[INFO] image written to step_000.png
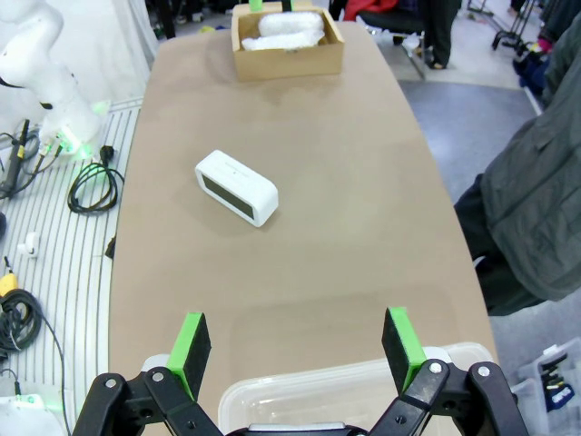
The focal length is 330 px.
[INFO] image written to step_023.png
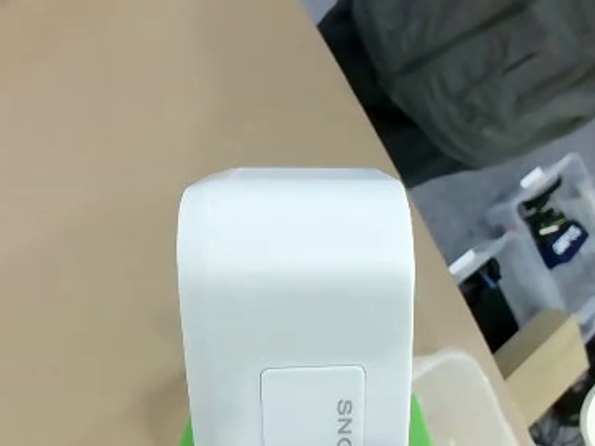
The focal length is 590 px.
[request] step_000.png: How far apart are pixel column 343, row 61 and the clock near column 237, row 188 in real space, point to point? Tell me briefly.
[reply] roughly 487mm
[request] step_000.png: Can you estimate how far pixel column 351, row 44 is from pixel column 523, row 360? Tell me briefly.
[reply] Roughly 1589mm in a straight line.
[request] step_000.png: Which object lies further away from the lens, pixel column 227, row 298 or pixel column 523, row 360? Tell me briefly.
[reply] Farther: pixel column 523, row 360
